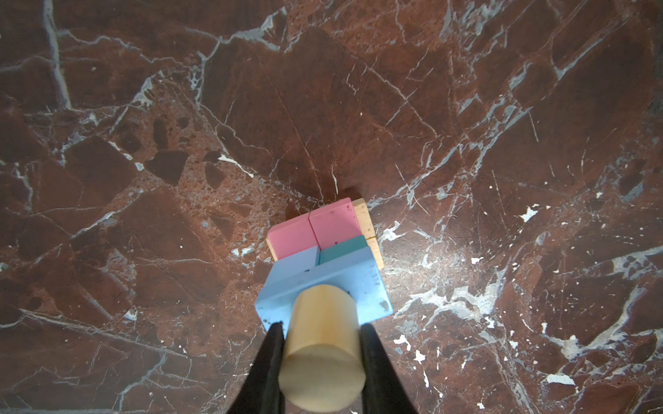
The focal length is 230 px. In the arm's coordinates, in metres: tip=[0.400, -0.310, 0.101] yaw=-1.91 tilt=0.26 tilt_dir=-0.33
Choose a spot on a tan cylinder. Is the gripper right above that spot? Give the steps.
Tan cylinder: pixel (323, 344)
Going straight down, the gripper lands at: (328, 340)
Offset right in the picture ≈ -0.002 m
Offset up in the picture ≈ 0.012 m
Picture right, in the arm's axes = (cos(yaw), sin(yaw)) = (cos(-1.91), sin(-1.91)) = (-0.333, -0.943)
Picture up, in the arm's axes = (-sin(yaw), cos(yaw)) = (0.943, -0.333)
Move = offset right × picture right + offset up × picture up = -0.002 × (-0.333, -0.943) + 0.012 × (0.943, -0.333) = (0.012, -0.002) m
Goal = tip + move = (0.400, -0.310) + (0.012, -0.002) = (0.412, -0.312) m
Distance to move = √(0.012² + (-0.002)²) = 0.012 m
Lined up (within 0.02 m)? 0.012 < 0.02, so yes
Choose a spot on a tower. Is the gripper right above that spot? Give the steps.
Tower: pixel (311, 229)
Going straight down, the gripper lands at: (328, 340)
Offset right in the picture ≈ -0.011 m
Offset up in the picture ≈ 0.025 m
Picture right, in the arm's axes = (cos(yaw), sin(yaw)) = (cos(-1.91), sin(-1.91)) = (-0.333, -0.943)
Picture up, in the arm's axes = (-sin(yaw), cos(yaw)) = (0.943, -0.333)
Move = offset right × picture right + offset up × picture up = -0.011 × (-0.333, -0.943) + 0.025 × (0.943, -0.333) = (0.027, 0.002) m
Goal = tip + move = (0.400, -0.310) + (0.027, 0.002) = (0.427, -0.308) m
Distance to move = √(0.027² + 0.002²) = 0.027 m
Lined up (within 0.02 m)? 0.027 ≥ 0.02, so no
